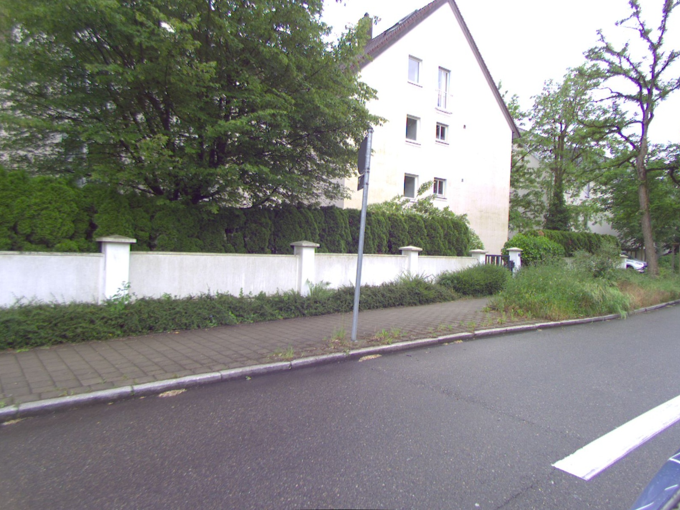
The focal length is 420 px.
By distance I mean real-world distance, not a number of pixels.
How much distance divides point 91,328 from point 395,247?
843 cm

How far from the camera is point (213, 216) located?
818 centimetres

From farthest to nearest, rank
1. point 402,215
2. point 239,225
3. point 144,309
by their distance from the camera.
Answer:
point 402,215, point 239,225, point 144,309

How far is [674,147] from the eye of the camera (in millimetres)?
16426

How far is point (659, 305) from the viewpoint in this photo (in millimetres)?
11869

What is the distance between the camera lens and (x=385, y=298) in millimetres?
10233

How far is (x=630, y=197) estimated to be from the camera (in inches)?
702

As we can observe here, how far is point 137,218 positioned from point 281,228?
10.1 ft

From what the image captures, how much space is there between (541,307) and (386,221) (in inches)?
192

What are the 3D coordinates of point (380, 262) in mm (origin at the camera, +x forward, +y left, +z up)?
(11422, -1093, -179)

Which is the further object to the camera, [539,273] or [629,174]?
[629,174]

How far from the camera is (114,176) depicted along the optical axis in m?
7.16

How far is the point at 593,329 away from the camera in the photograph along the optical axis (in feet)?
27.1

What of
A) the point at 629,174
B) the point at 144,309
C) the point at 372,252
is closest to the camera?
the point at 144,309

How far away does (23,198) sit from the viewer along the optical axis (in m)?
6.59

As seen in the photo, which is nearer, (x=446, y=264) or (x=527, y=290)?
(x=527, y=290)

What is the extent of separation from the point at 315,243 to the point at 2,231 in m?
5.58

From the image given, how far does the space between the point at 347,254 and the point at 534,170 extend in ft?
83.8

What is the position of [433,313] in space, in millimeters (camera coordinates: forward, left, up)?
(9212, -2044, -1216)

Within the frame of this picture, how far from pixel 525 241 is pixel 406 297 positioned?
338 inches

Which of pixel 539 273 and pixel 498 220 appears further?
pixel 498 220

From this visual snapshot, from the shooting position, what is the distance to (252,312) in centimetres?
801

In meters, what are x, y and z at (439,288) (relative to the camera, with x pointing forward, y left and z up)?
(11.85, -2.80, -0.90)
